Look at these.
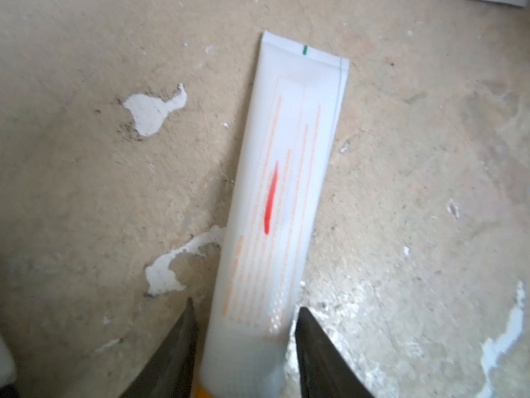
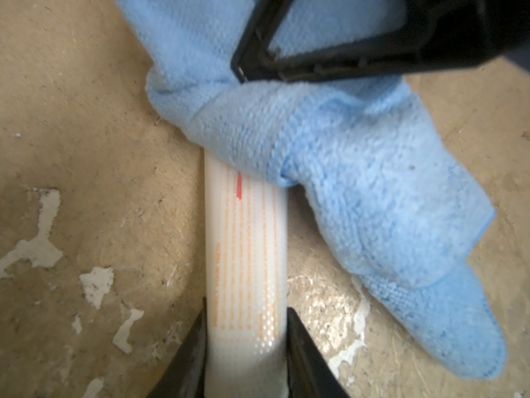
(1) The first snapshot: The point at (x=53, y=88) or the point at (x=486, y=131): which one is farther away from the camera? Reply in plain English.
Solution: The point at (x=486, y=131) is the more distant one.
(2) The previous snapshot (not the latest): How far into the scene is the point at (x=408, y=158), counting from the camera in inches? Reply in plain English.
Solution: Its depth is about 5.2 in.
